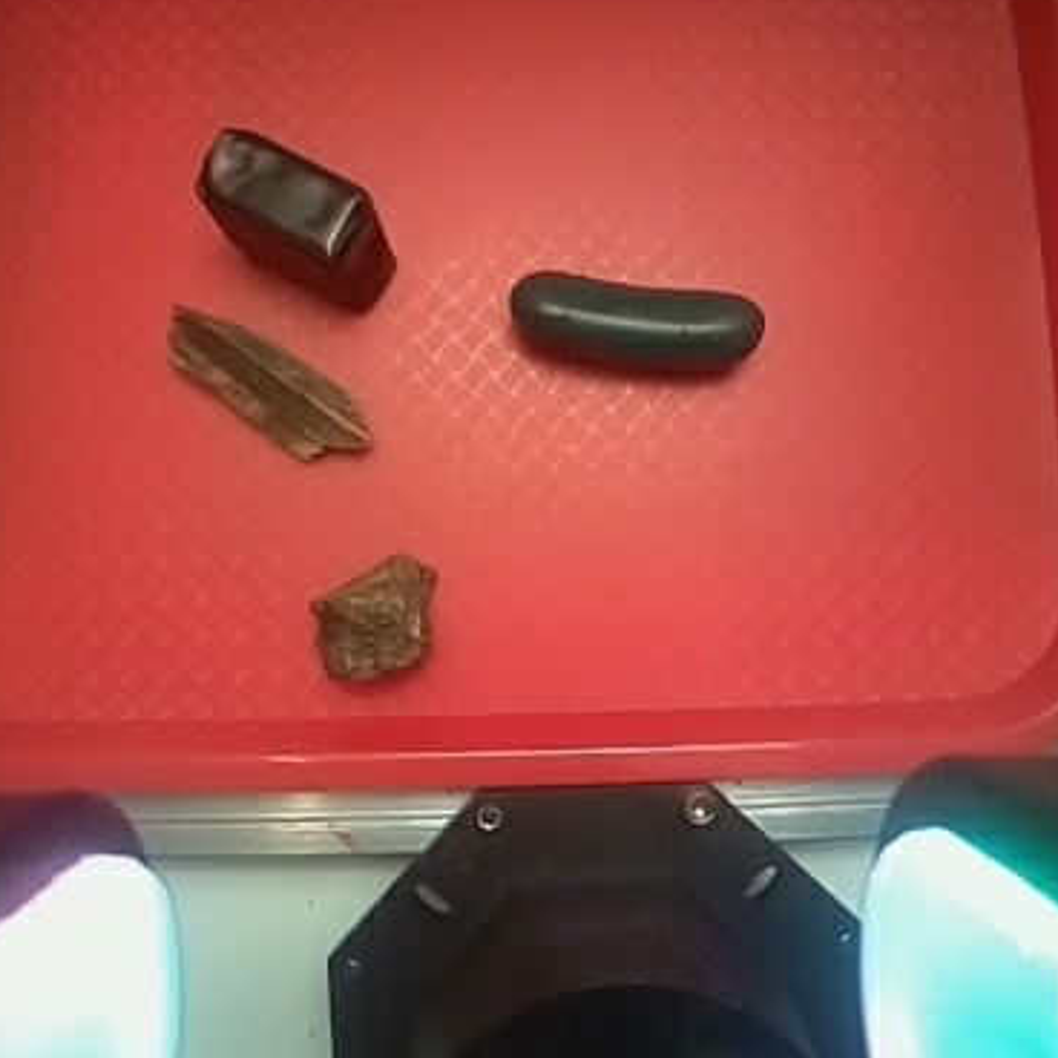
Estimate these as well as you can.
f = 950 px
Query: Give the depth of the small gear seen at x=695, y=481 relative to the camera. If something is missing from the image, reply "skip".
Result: skip
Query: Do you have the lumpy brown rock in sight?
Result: Yes.
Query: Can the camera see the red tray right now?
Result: Yes.
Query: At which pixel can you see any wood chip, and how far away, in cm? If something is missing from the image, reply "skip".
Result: x=268, y=380, 28.6 cm
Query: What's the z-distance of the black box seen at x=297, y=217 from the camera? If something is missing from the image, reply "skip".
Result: 25.9 cm.
